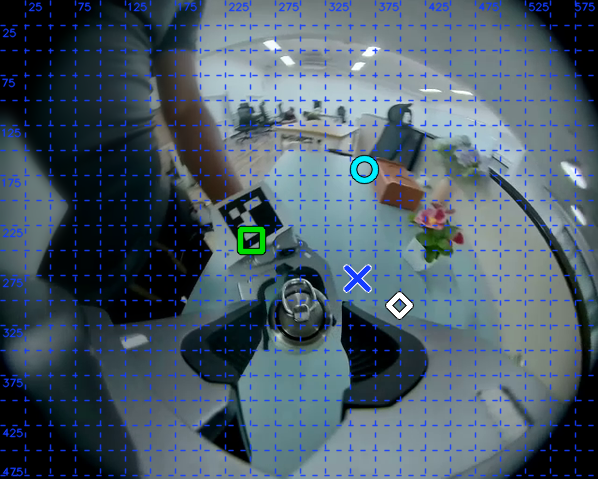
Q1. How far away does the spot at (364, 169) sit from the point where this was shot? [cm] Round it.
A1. Approx. 62 cm

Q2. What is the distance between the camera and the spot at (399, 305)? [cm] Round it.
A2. Approx. 23 cm

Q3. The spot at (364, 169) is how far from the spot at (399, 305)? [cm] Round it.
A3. Approx. 61 cm

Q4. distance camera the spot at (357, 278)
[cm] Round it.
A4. Approx. 27 cm

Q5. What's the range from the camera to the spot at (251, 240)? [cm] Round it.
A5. Approx. 13 cm

